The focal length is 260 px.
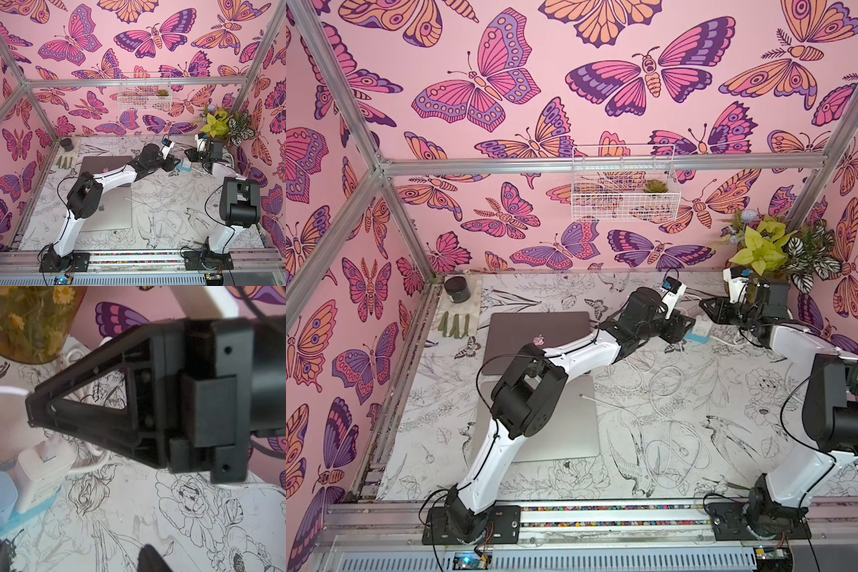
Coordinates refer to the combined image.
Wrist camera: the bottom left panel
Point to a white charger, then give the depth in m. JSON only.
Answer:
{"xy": [41, 472], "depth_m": 0.185}

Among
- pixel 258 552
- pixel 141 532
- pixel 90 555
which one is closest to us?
pixel 90 555

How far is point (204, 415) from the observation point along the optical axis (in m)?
0.116

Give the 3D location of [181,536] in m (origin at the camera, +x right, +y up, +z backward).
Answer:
(0.040, -0.119, -0.340)

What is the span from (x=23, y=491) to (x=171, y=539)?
20.0cm

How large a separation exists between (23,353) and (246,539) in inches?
15.32

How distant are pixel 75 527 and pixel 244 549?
227 mm

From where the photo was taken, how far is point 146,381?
0.420 ft

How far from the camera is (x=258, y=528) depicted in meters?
0.419

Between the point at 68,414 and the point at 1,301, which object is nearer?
the point at 68,414

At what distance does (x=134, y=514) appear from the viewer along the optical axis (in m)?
0.320

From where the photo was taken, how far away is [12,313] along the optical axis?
1.007 feet

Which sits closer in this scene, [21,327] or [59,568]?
[59,568]

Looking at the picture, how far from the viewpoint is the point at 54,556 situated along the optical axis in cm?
24.1

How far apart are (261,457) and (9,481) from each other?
1.506ft

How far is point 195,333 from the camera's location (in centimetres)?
12.1

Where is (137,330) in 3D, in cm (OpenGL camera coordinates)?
(-0.4, 4.4, -12.4)

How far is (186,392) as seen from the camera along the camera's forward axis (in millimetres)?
120
